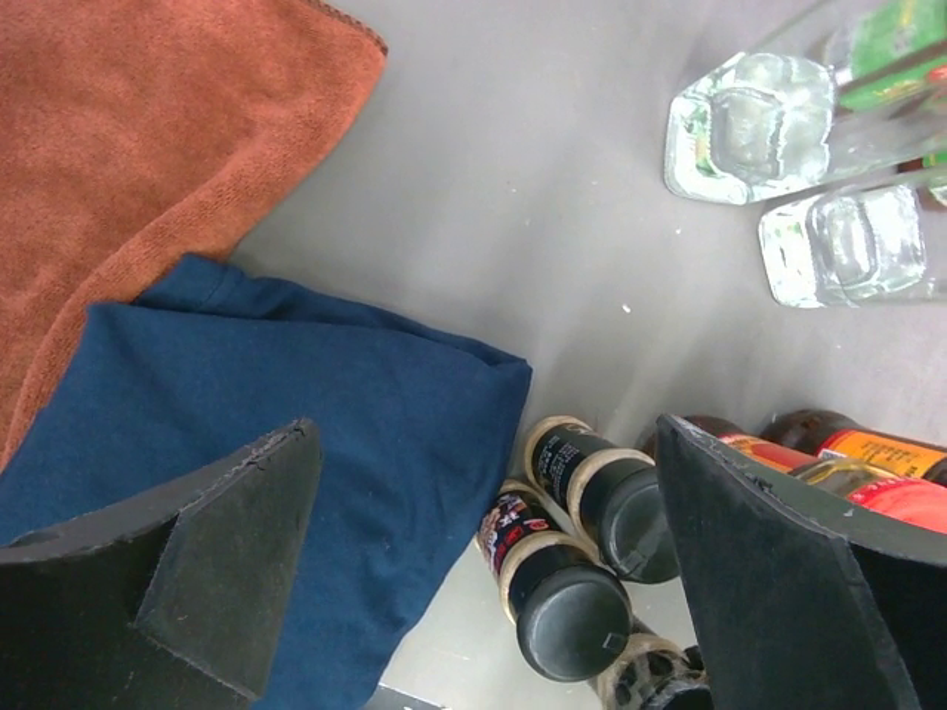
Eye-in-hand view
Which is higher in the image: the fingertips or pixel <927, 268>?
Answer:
pixel <927, 268>
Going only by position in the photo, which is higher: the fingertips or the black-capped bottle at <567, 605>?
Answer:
the fingertips
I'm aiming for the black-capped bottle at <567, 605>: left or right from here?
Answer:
right
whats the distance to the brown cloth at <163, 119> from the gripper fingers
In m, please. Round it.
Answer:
0.20
